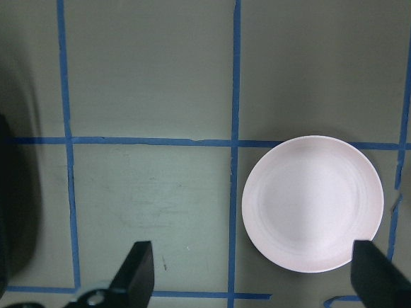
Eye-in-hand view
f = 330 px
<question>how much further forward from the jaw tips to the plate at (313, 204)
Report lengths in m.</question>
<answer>0.315 m</answer>
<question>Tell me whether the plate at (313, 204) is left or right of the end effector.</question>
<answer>right</answer>
